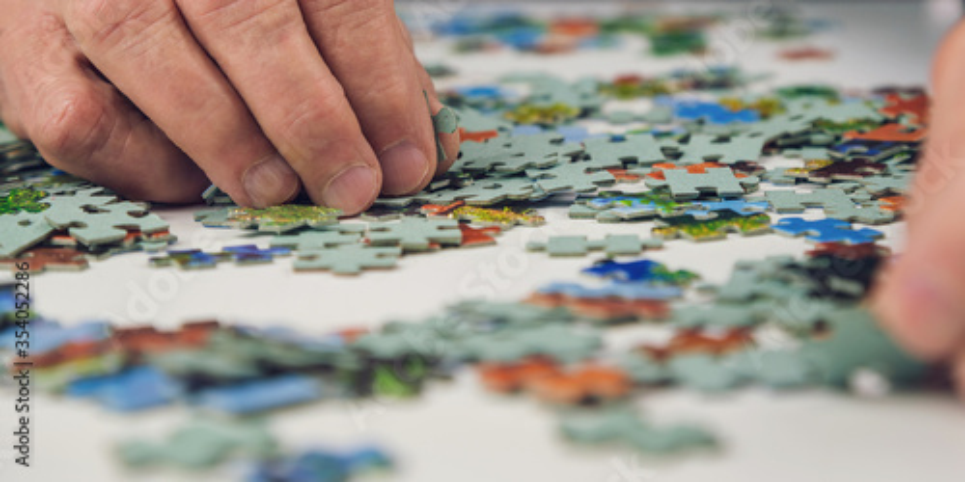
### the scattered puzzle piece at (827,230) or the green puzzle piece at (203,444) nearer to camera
The green puzzle piece

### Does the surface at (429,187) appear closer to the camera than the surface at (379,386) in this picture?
No

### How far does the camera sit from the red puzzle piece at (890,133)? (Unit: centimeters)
40.3 centimeters

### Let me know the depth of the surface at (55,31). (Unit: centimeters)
37.6 centimeters

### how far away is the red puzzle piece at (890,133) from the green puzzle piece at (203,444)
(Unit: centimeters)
21.6 centimeters

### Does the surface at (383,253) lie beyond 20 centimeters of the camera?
Yes

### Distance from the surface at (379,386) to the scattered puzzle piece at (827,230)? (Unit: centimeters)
11.0 centimeters

